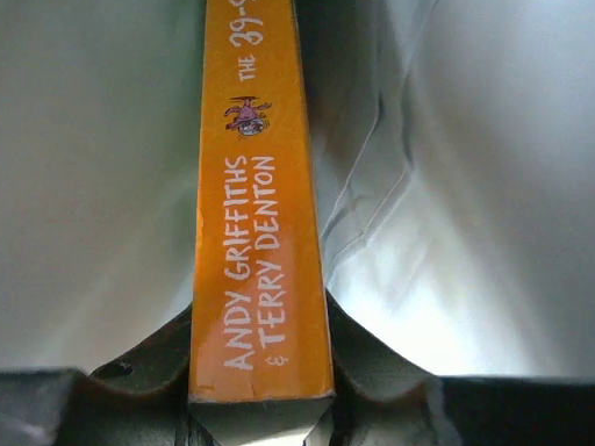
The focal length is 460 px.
Report the depth value at the point at (x=277, y=310). Give it in m. Answer in JSON.
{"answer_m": 0.076}
How far back from the lens is the point at (x=522, y=388) in m? Answer in JSON.
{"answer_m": 0.034}
please estimate depth for the point at (x=193, y=340)
Give it in m. Answer in JSON.
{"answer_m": 0.071}
Looking at this photo, what's the depth of the point at (x=272, y=188) in m? Answer in JSON.
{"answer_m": 0.085}
Depth reading at the point at (x=238, y=342) in m? Answer in JSON.
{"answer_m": 0.072}
